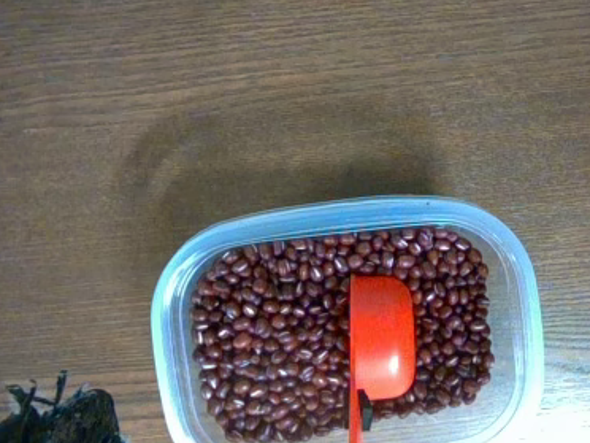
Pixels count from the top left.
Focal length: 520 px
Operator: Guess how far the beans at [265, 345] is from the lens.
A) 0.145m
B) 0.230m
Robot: B
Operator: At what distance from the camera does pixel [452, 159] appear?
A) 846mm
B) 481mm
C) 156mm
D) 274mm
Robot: D
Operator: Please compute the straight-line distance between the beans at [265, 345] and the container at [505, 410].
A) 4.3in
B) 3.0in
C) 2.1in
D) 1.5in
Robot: A
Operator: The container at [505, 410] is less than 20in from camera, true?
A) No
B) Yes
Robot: B
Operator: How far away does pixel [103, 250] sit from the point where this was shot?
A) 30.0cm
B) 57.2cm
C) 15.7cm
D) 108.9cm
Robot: A
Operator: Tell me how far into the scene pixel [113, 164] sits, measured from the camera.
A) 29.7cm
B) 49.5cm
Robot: A
